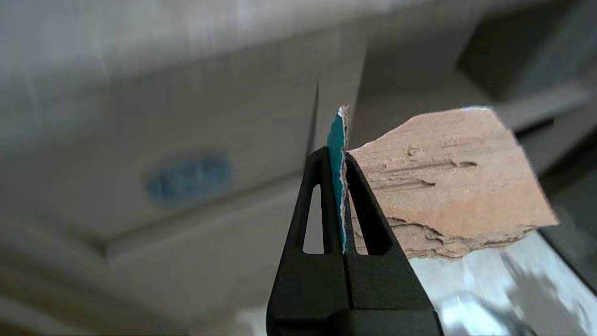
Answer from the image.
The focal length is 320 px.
[INFO] more distant: the surface at (x=169, y=238) or the surface at (x=339, y=7): surface at (x=169, y=238)
[INFO] nearer the camera, the surface at (x=531, y=245) or the surface at (x=493, y=102): surface at (x=493, y=102)
[INFO] Euclidean distance the surface at (x=169, y=238) to the surface at (x=493, y=102) (cm): 75.8
[INFO] lens-to-surface at (x=64, y=329) distance (cm): 41.1
[INFO] the surface at (x=58, y=18) camera range (cm): 20.4
[INFO] the surface at (x=435, y=92) range from camera (cm): 77.4
[INFO] estimated 3D distance, the surface at (x=531, y=245) to the surface at (x=58, y=18) (cm): 125.6
